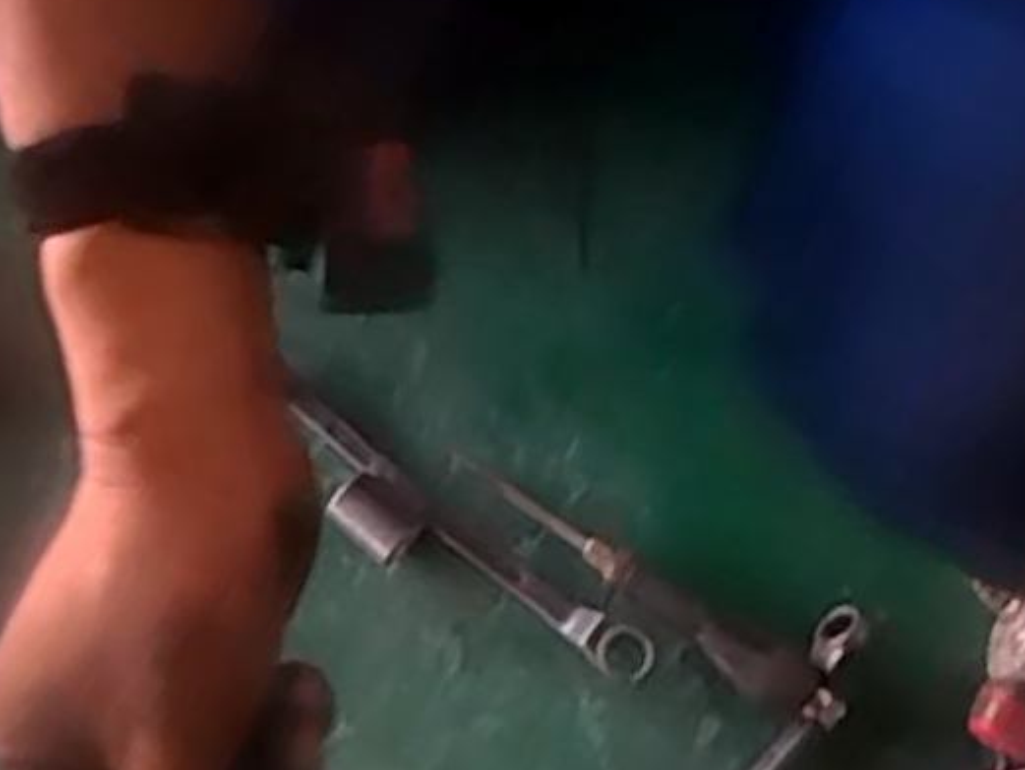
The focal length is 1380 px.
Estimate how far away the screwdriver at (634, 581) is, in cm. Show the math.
Opposite edges: (462, 469), (818, 673)
Physical size across the view: about 19.3 cm
Size in the image = sqrt((818 - 462)^2 + (673 - 469)^2) = 410 px
Distance = focal length * physical size / size in the image = 1380 * 19.3 / 410 = 65.0 cm
